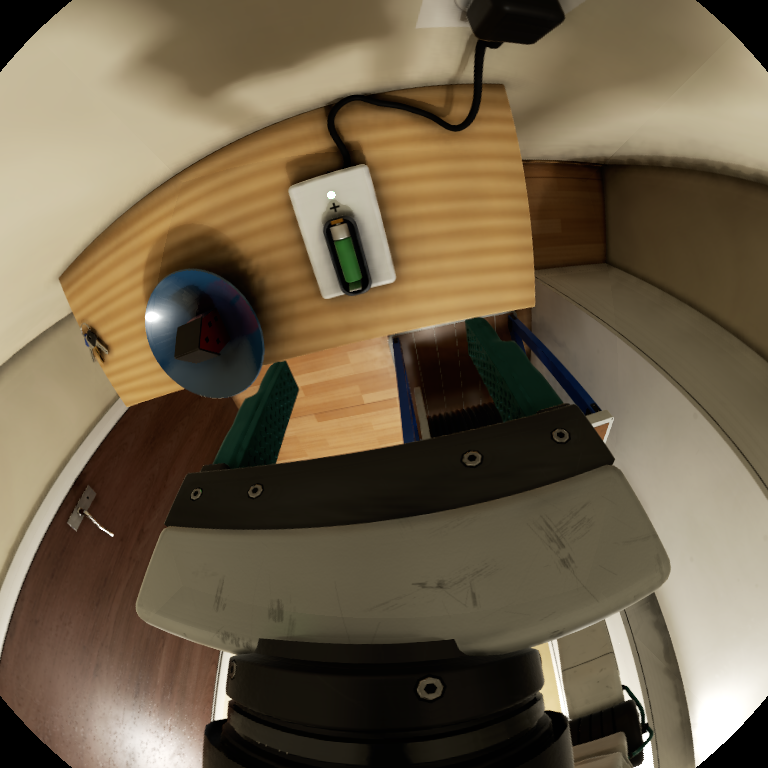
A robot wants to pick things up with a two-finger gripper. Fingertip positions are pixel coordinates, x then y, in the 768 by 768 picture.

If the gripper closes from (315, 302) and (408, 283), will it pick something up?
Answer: No

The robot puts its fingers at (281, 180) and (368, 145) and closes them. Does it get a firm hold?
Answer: No

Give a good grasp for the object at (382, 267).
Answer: [[296, 245], [393, 218]]

